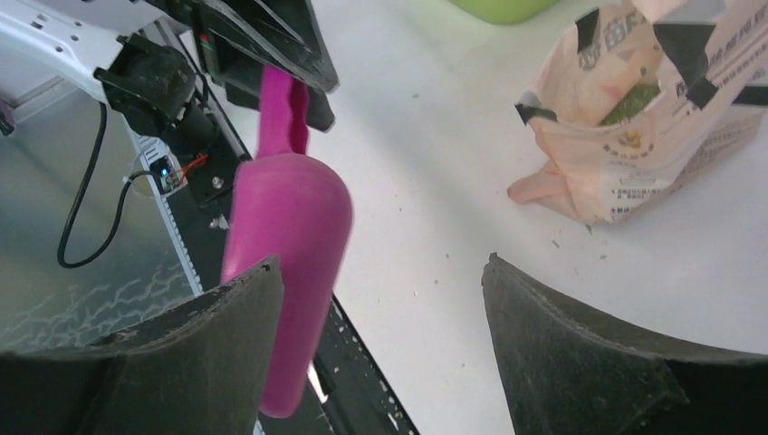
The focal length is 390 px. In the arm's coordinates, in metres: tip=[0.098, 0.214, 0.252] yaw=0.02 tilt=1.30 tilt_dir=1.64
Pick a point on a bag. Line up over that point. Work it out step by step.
Bag: at (684, 44)
Where the gripper would land: (429, 335)
Error right in the image ≈ 0.176 m
Error up in the image ≈ 0.149 m
Image right, in the arm's axes = (cos(yaw), sin(yaw)) = (cos(0.02), sin(0.02)) = (1.000, 0.020)
Image up, in the arm's axes = (-sin(yaw), cos(yaw)) = (-0.020, 1.000)
Move = error right · image right + error up · image up = 0.176 · (1.000, 0.020) + 0.149 · (-0.020, 1.000) = (0.173, 0.153) m
Goal = tip + move = (0.098, 0.214) + (0.173, 0.153) = (0.271, 0.367) m
Length of the move = √(0.173² + 0.153²) = 0.231 m
Lined up before moving (within 0.02 m)? 0.231 ≥ 0.02, so no
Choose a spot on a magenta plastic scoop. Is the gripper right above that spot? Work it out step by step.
Magenta plastic scoop: at (292, 201)
Where the gripper would land: (429, 335)
Error right in the image ≈ -0.038 m
Error up in the image ≈ 0.027 m
Image right, in the arm's axes = (cos(yaw), sin(yaw)) = (cos(0.02), sin(0.02)) = (1.000, 0.020)
Image up, in the arm's axes = (-sin(yaw), cos(yaw)) = (-0.020, 1.000)
Move = error right · image right + error up · image up = -0.038 · (1.000, 0.020) + 0.027 · (-0.020, 1.000) = (-0.039, 0.026) m
Goal = tip + move = (0.098, 0.214) + (-0.039, 0.026) = (0.059, 0.240) m
Length of the move = √((-0.039)² + 0.026²) = 0.047 m
Lined up (within 0.02 m)? 0.047 ≥ 0.02, so no
